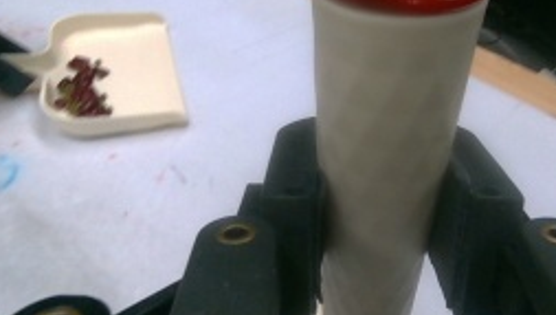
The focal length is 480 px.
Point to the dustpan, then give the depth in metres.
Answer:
(115,69), 0.448 metres

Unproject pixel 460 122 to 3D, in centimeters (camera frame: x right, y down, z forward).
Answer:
(16.0, -3.1, 40.2)

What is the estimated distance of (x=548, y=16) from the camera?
5.394 feet

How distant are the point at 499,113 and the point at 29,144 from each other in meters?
0.384

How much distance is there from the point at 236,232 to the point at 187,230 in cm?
25.0

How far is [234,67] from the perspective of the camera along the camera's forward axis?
45.9cm

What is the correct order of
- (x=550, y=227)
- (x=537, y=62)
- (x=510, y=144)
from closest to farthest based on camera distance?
1. (x=550, y=227)
2. (x=510, y=144)
3. (x=537, y=62)

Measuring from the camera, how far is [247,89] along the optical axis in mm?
433

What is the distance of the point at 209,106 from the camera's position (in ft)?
1.351

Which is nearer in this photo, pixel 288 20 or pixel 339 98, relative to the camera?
pixel 339 98

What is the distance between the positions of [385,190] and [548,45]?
193.2 centimetres

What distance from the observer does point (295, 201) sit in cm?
7.6

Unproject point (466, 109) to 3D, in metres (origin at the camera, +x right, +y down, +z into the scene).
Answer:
(0.172, -0.044, 0.416)

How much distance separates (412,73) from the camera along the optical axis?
0.213 ft

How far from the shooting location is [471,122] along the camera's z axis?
1.318ft

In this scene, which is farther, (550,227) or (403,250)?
(403,250)

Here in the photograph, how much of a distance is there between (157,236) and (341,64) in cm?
26.5

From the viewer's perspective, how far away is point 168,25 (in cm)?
51.2
